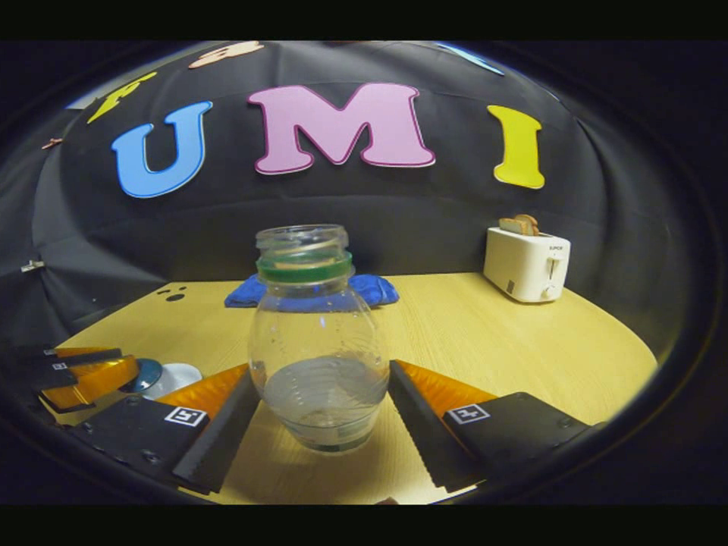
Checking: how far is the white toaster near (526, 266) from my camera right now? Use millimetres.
Roughly 405 mm from the viewpoint.

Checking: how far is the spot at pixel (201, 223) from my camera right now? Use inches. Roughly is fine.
The spot at pixel (201, 223) sits about 19 in away.

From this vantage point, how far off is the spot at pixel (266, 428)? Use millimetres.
167 mm from the camera.

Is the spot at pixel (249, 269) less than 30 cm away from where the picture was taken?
no

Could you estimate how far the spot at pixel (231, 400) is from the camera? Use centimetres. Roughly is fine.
Looks like 8 cm.

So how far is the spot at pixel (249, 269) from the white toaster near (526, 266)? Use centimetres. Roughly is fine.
Somewhere around 60 cm.

